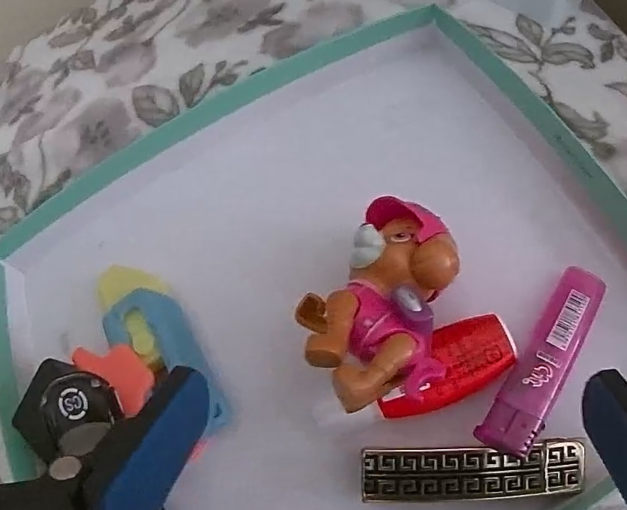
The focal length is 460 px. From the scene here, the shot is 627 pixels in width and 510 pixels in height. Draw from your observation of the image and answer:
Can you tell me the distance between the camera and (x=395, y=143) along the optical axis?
21.6 centimetres

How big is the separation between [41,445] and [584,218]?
263 mm

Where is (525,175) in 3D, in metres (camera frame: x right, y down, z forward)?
(0.097, -0.037, 0.195)

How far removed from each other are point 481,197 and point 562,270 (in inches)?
1.92

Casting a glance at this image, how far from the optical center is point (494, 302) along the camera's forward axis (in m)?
0.176

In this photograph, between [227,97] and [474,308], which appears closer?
[474,308]

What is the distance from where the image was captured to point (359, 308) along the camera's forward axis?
144 millimetres

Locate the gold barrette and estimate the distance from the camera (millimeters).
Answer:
[472,472], 139 millimeters

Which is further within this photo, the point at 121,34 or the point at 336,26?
the point at 121,34

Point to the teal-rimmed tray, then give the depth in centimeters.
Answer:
(562, 143), 17.4 centimeters

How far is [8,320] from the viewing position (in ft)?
0.715

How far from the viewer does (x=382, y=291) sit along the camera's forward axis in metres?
0.150

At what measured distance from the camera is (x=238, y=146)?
236 millimetres

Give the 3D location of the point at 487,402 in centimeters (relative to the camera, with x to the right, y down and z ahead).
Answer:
(6.4, 5.7, 16.0)

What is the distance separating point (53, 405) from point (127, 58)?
0.258 meters

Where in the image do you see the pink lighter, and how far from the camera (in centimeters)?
(540, 361), 14.3 centimeters

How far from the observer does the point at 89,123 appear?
0.913 ft

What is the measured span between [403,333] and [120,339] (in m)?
0.125

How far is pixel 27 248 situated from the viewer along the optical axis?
234 millimetres
